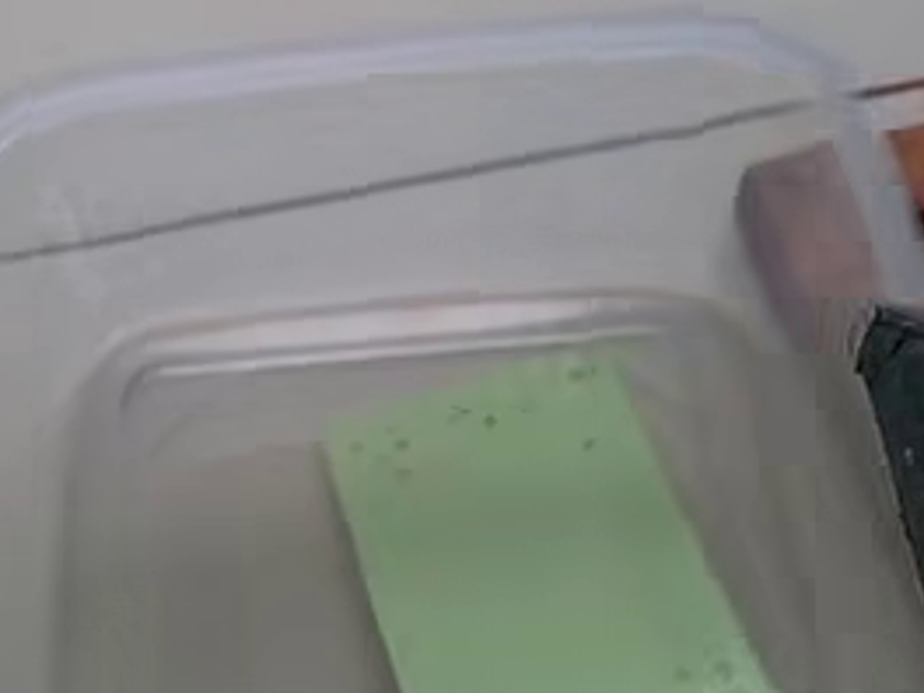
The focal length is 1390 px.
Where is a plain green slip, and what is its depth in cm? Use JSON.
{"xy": [554, 582], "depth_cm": 20.5}
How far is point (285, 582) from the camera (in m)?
0.21
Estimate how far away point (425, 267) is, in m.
0.24
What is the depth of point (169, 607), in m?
0.21
